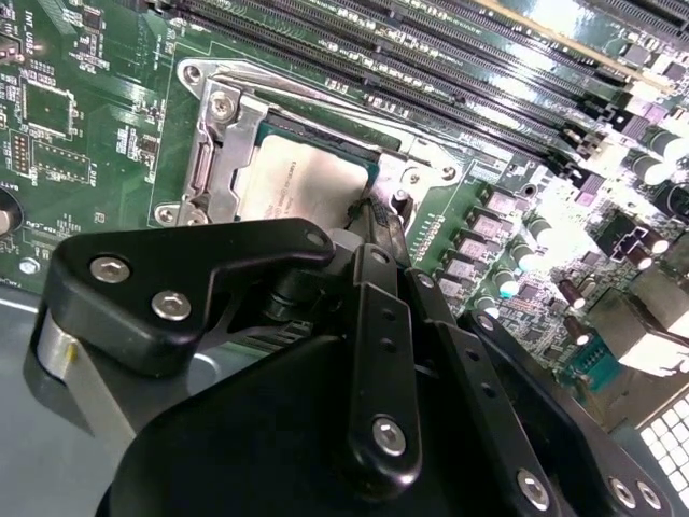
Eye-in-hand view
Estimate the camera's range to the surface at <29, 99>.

14.7 cm

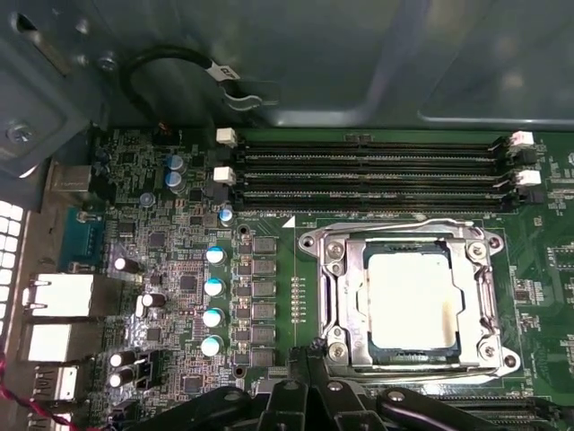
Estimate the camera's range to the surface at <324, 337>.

16.6 cm

